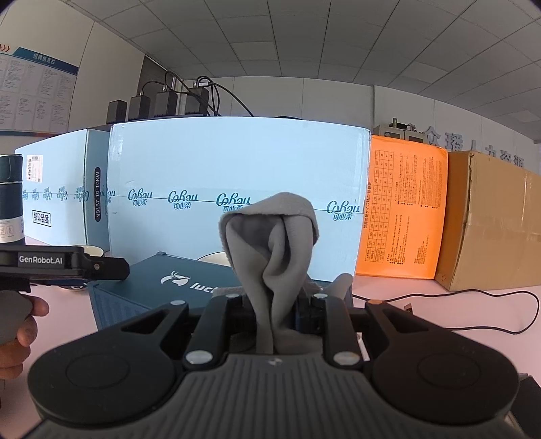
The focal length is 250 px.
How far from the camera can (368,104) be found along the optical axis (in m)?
3.709

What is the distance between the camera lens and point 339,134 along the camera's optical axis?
1.240 feet

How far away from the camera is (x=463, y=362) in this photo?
4.4cm

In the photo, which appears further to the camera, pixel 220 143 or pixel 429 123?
pixel 429 123

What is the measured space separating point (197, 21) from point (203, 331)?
10.525 feet

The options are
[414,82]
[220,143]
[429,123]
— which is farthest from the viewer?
[429,123]

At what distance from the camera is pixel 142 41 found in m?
2.324

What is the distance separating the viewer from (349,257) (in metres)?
0.416

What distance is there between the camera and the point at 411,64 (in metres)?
2.543

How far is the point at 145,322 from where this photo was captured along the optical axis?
0.074m

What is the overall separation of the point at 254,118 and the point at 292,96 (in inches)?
157.49

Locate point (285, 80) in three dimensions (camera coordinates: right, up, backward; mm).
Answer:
(207, 2470, -3806)

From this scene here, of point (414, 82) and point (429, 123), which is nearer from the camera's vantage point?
point (414, 82)

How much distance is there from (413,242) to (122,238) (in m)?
0.601

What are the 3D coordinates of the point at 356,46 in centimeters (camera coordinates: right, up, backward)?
(104.1, 224.5, -245.5)

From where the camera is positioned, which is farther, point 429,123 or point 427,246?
point 429,123

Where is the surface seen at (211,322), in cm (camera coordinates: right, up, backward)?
(-2.0, -3.2, -7.6)

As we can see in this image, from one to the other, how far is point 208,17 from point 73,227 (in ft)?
9.180

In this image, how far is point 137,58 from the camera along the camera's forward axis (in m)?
2.548

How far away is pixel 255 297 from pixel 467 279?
51.5 centimetres

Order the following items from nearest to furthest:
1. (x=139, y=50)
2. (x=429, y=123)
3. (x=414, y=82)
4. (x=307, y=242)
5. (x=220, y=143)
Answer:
(x=307, y=242)
(x=220, y=143)
(x=139, y=50)
(x=414, y=82)
(x=429, y=123)

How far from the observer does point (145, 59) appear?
2.752 meters

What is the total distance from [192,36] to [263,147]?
3.190 metres
